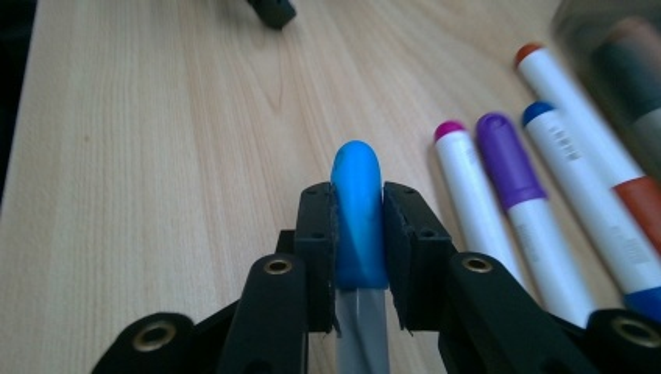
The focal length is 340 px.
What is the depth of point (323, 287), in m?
0.07
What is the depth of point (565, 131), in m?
0.15
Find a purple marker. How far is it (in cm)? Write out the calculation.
Pixel: (557, 275)
Opposite edges: (514, 229), (551, 213)
Size in the image = √((551 - 514)² + (229 - 213)²) = 40 px
True size ≈ 1.5 cm
Depth = focal length · true size / size in the image = 340 · 1.5 / 40 = 12.8 cm
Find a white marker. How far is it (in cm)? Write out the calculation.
Pixel: (485, 236)
Opposite edges: (456, 213), (493, 200)
Size in the image = √((493 - 456)² + (213 - 200)²) = 39 px
True size ≈ 1.5 cm
Depth = focal length · true size / size in the image = 340 · 1.5 / 39 = 13.1 cm
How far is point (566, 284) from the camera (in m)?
0.12
